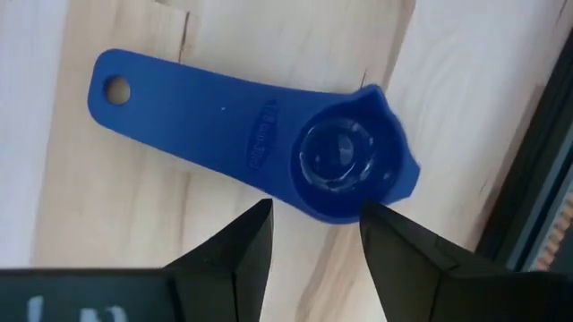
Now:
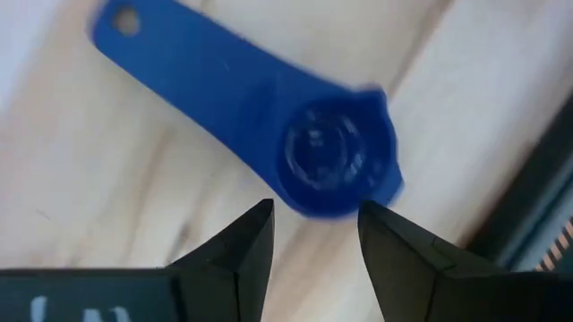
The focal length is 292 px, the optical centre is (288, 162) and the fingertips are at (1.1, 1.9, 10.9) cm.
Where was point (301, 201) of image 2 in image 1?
[322, 209]
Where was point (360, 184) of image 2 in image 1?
[378, 182]
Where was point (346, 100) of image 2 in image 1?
[347, 105]
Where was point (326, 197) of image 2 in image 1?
[345, 200]
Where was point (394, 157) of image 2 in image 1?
[406, 149]
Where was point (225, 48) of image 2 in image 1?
[216, 91]
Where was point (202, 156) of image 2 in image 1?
[222, 191]
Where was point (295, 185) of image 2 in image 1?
[314, 194]
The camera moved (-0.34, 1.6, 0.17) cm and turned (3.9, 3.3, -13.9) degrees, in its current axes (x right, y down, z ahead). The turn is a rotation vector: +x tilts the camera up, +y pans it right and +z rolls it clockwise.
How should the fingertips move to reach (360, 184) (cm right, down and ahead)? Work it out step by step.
In image 1: (378, 182)
Lens distortion: small
Corrected for the turn = (378, 182) rotated by (-3.9, -3.3, 13.9) degrees = (351, 220)
Disparity in y = 220 - 184 = 36 px
Pixels from centre = 220 - 162 = 58 px
Depth = (focal length · move down - pixels from centre · move ahead) / disparity = (292 · 1.6 - 58 · 0.17) / 36 = (467.2 - 9.86) / 36 = 457.34 / 36 = 12.7 cm
Right of the camera = (x - centre x) · depth / focal length = (360 - 288) · 12.7 / 292 = 3.1 cm
Down from the camera = (y - centre y) · depth / focal length = (184 - 162) · 12.7 / 292 = 1.0 cm
From the fingertips = (right, down, depth) - fingertips = (3.1, 1.0, 12.7) - (1.1, 1.9, 10.9) = (2.0, -0.9, 1.8) cm
Between the fingers? no
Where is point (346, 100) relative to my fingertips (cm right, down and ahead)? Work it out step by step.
In image 1: (347, 105)
Lens distortion: small
Corrected for the turn = (347, 105) rotated by (-3.9, -3.3, 13.9) degrees = (339, 139)
Disparity in y = 139 - 100 = 39 px
Pixels from centre = 139 - 162 = -23 px
Depth = (focal length · move down - pixels from centre · move ahead) / disparity = (292 · 1.6 - (-23) · 0.17) / 39 = (467.2 - (-3.91)) / 39 = 471.11 / 39 = 12.1 cm
Right of the camera = (x - centre x) · depth / focal length = (346 - 288) · 12.1 / 292 = 2.4 cm
Down from the camera = (y - centre y) · depth / focal length = (100 - 162) · 12.1 / 292 = -2.6 cm
From the fingertips = (right, down, depth) - fingertips = (2.4, -2.6, 12.1) - (1.1, 1.9, 10.9) = (1.3, -4.5, 1.2) cm
Between the fingers? no
